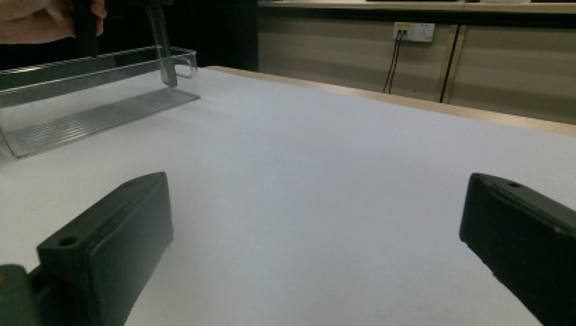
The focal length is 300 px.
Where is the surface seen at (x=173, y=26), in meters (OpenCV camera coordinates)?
(-0.454, -0.542, 1.183)

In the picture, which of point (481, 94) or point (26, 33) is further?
point (481, 94)

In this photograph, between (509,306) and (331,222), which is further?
(331,222)

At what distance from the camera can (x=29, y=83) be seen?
1.239 ft

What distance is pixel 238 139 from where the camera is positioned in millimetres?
353

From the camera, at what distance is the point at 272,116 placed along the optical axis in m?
0.412

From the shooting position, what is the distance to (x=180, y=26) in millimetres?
1204

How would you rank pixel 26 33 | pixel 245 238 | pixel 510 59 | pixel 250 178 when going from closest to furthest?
pixel 245 238 → pixel 250 178 → pixel 26 33 → pixel 510 59

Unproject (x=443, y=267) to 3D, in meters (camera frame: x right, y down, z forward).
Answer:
(0.098, 0.066, 0.188)

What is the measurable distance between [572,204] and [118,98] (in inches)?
18.93

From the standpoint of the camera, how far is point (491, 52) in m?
1.239

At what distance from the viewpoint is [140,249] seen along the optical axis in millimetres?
72

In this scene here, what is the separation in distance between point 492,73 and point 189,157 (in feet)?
4.643

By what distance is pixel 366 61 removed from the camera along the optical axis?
150.9 centimetres

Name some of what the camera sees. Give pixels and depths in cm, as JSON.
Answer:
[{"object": "tray", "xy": [92, 85], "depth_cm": 35.2}]

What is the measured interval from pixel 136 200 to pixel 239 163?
0.234 m

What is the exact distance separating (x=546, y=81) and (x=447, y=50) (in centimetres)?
39.3

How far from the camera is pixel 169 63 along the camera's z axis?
0.422 m
